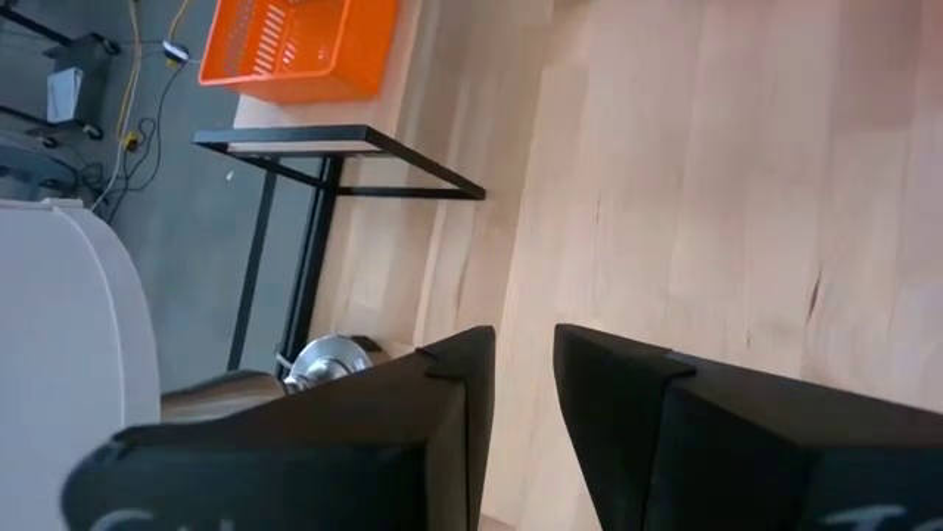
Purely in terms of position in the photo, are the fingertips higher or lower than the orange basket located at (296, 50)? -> Lower
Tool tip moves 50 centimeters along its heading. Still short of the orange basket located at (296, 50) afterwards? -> No
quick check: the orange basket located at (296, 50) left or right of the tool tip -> Left
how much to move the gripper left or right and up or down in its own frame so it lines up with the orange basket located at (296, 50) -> 16.6 centimeters to the left, 9.4 centimeters up
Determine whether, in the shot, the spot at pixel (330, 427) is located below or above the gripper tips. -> Below
